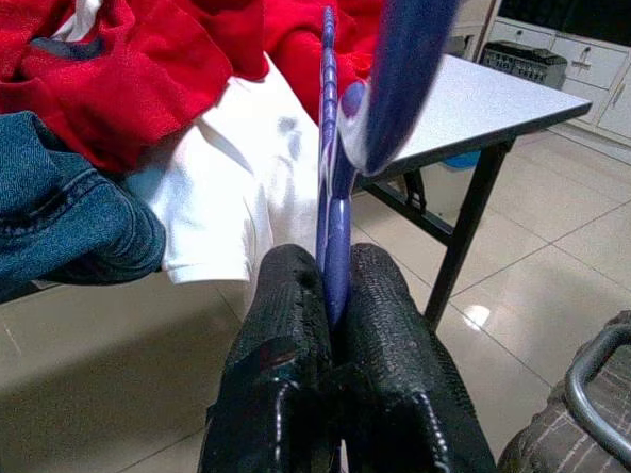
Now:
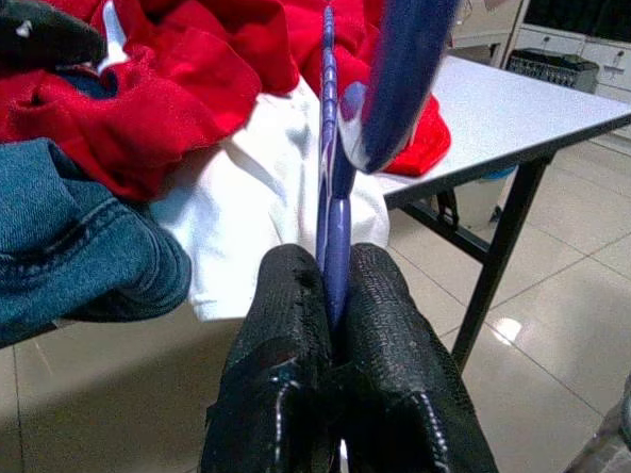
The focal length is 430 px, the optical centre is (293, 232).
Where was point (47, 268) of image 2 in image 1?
[31, 231]
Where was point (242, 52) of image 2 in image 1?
[215, 36]
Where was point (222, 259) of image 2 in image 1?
[195, 228]
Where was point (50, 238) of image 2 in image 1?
[35, 202]
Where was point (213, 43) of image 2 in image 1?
[187, 26]
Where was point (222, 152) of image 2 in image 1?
[195, 130]
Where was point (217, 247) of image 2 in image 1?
[190, 218]
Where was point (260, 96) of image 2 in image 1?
[231, 79]
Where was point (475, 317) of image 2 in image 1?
[439, 298]
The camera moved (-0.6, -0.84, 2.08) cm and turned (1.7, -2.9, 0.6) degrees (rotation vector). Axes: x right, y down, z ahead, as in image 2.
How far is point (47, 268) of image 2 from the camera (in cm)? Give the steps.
Same point in image 1: (31, 231)
Lens distortion: small
Without the rotation = (31, 231) rotated by (-1.7, 2.9, -0.6) degrees = (60, 246)
Disparity in y = 246 - 268 = -22 px
Pixels from centre = 246 - 232 = 14 px
Depth = (focal length * move down - pixels from centre * move ahead) / disparity = (430 * (-0.84) - 14 * 2.08) / (-22) = (-361.2 - 29.12) / (-22) = -390.32 / (-22) = 17.7 cm
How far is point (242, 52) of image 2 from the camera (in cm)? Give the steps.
Same point in image 1: (215, 36)
Lens distortion: small
Without the rotation = (215, 36) rotated by (-1.7, 2.9, -0.6) degrees = (236, 53)
Disparity in x = 236 - 242 = -6 px, too small to triangulate
Depth by eye ~ 26.1 cm
